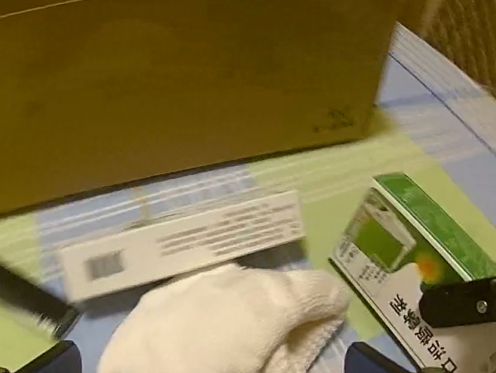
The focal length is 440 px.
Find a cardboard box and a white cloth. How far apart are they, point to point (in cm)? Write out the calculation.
Cardboard box: at (29, 68), depth ≈ 19.2 cm
White cloth: at (227, 339), depth ≈ 16.8 cm
Offset in the image plane ≈ 15.5 cm
Depth offset = 19.2 - 16.8 = 2.4 cm
Total distance = sqrt(offset in the image plane^2 + depth offset^2) = sqrt(15.5^2 + 2.4^2) = 15.7 cm
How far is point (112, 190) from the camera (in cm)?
28.1
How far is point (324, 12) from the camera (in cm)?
22.1
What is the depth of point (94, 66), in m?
0.20
